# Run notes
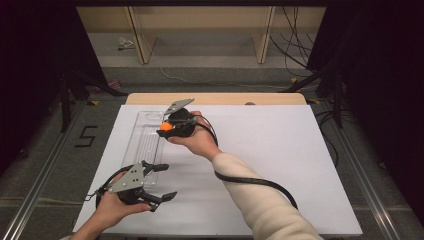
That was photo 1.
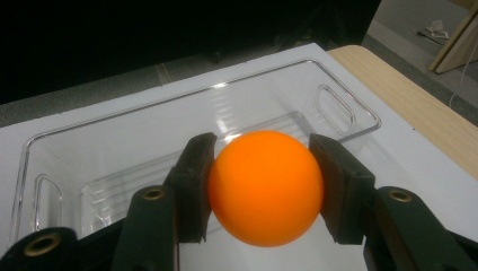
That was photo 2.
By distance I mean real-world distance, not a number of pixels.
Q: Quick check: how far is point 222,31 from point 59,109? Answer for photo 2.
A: around 0.909 m
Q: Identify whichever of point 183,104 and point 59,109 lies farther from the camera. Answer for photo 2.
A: point 59,109
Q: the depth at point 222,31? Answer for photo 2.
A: around 1.316 m
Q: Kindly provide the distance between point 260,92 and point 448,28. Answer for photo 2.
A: around 2.213 m
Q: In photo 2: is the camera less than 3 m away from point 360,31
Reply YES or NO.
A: YES
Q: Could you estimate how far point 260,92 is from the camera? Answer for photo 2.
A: around 0.248 m
